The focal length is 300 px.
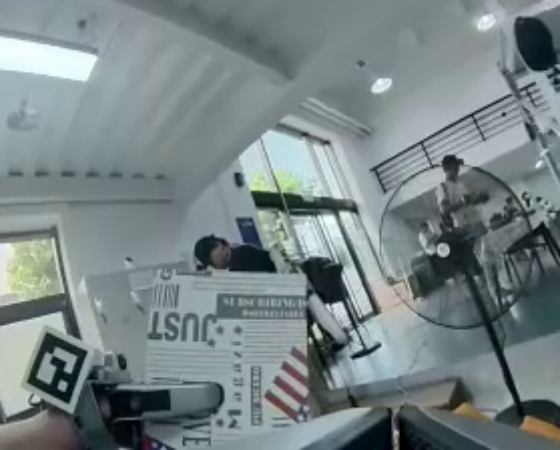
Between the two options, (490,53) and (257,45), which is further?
(490,53)

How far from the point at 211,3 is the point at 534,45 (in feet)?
5.968

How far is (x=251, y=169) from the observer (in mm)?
5250

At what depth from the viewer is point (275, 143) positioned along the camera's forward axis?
19.900 ft

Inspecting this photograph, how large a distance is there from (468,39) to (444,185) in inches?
282.60

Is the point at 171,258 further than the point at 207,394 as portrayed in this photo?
Yes

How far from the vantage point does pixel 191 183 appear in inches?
136.56

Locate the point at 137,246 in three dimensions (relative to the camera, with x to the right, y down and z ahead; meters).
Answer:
(-1.446, 0.190, 3.156)

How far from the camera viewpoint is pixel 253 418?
0.911 ft

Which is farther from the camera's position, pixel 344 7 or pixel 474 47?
pixel 474 47

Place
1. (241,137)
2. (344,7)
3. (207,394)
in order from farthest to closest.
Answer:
(241,137), (344,7), (207,394)

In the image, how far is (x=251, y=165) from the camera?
5304mm

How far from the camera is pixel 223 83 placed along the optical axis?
2497 mm

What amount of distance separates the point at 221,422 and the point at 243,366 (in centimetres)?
6.1

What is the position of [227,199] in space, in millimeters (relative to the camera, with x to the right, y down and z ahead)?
(-704, -337, 4278)

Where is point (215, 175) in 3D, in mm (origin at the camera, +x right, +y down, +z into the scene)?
(-693, -523, 3401)

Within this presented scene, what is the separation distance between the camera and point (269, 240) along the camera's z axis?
15.940 ft

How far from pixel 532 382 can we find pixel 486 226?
47.73 inches

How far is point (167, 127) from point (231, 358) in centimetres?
285.7

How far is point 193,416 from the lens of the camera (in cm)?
27.3

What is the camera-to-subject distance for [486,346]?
1629 mm

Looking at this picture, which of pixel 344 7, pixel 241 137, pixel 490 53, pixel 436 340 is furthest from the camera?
pixel 490 53

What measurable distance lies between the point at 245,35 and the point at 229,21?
0.175 m
